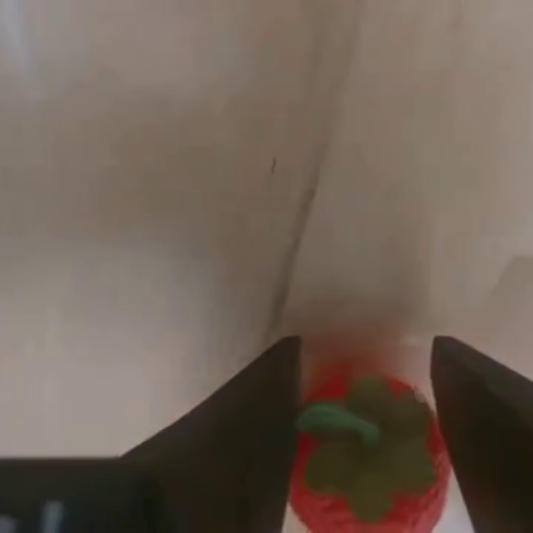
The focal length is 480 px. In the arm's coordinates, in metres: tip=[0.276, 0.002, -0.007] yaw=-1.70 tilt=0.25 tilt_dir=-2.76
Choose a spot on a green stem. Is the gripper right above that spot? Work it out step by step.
Green stem: pixel (323, 416)
Where the gripper would land: (375, 351)
Offset right in the image ≈ -0.013 m
Offset up in the image ≈ -0.001 m
Image right, in the arm's axes = (cos(yaw), sin(yaw)) = (cos(-1.70), sin(-1.70)) = (-0.129, -0.992)
Image up, in the arm's axes = (-sin(yaw), cos(yaw)) = (0.992, -0.129)
Move = offset right × image right + offset up × image up = -0.013 × (-0.129, -0.992) + (-0.001) × (0.992, -0.129) = (0.001, 0.013) m
Goal = tip + move = (0.276, 0.002) + (0.001, 0.013) = (0.277, 0.015) m
Distance to move = √(0.001² + 0.013²) = 0.013 m
Lined up (within 0.02 m)? 0.013 < 0.02, so yes
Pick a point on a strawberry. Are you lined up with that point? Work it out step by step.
Strawberry: pixel (372, 461)
Where the gripper would land: (375, 351)
Offset right in the image ≈ -0.004 m
Offset up in the image ≈ -0.007 m
Image right, in the arm's axes = (cos(yaw), sin(yaw)) = (cos(-1.70), sin(-1.70)) = (-0.129, -0.992)
Image up, in the arm's axes = (-sin(yaw), cos(yaw)) = (0.992, -0.129)
Move = offset right × image right + offset up × image up = -0.004 × (-0.129, -0.992) + (-0.007) × (0.992, -0.129) = (-0.006, 0.005) m
Goal = tip + move = (0.276, 0.002) + (-0.006, 0.005) = (0.270, 0.007) m
Distance to move = √((-0.006)² + 0.005²) = 0.008 m
Lined up (within 0.02 m)? 0.008 < 0.02, so yes
